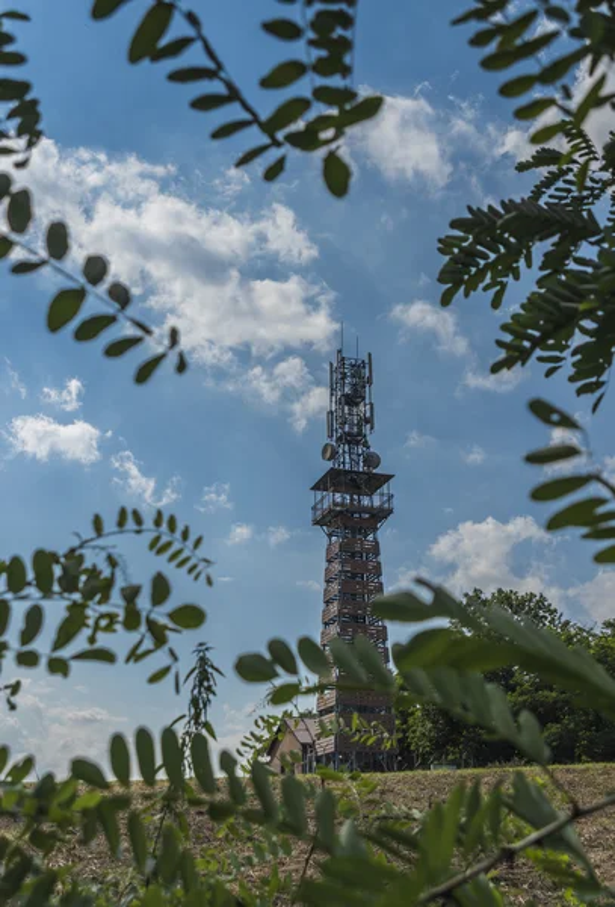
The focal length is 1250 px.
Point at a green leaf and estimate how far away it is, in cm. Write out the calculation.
Location: (559, 487)
Endpoints: (532, 496), (593, 478)
Span in pixels = √((593 - 532)² + (496 - 478)²) = 64 px
Actual span ≈ 3.8 cm
Depth = focal length × actual span / span in pixels = 1250 × 3.8 / 64 = 74.2 cm
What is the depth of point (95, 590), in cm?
77.5
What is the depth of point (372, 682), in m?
0.758
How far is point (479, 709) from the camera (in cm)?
75.6
